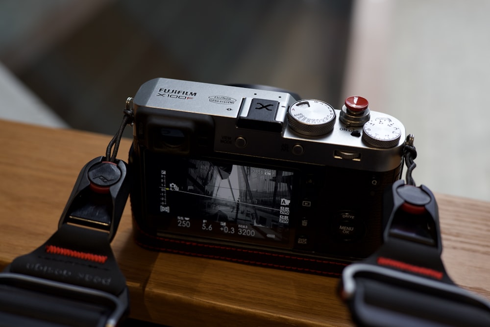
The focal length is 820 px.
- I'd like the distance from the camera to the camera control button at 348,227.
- 38.6 cm.
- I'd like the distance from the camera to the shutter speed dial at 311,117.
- 36.9 cm.
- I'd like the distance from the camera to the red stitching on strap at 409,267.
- 34.1 cm.
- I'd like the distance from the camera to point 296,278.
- 40.4 cm.
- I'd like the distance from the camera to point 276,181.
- 38.1 cm.
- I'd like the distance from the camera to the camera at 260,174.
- 38.0 cm.
